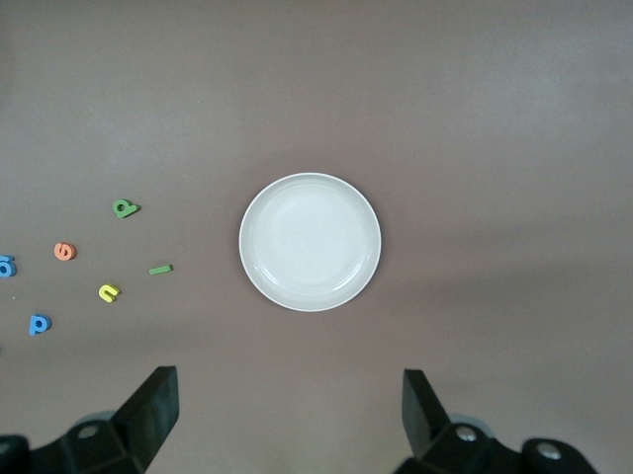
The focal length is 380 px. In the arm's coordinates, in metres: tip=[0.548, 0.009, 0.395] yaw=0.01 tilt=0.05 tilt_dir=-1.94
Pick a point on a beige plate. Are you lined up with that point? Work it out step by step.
Beige plate: at (310, 242)
Spot straight below the gripper: (313, 235)
Error right in the image: about -0.005 m
Error up in the image: about -0.010 m
Image right, in the arm's axes = (cos(yaw), sin(yaw)) = (cos(0.01), sin(0.01)) = (1.000, 0.010)
Image up, in the arm's axes = (-sin(yaw), cos(yaw)) = (-0.010, 1.000)
Move = error right * image right + error up * image up = -0.005 * (1.000, 0.010) + (-0.010) * (-0.010, 1.000) = (-0.005, -0.010) m
Target = tip + move = (0.548, 0.009) + (-0.005, -0.010) = (0.543, -0.001) m
Distance to move = sqrt((-0.005)^2 + (-0.010)^2) = 0.011 m
Lined up (within 0.02 m)? 0.011 < 0.02, so yes
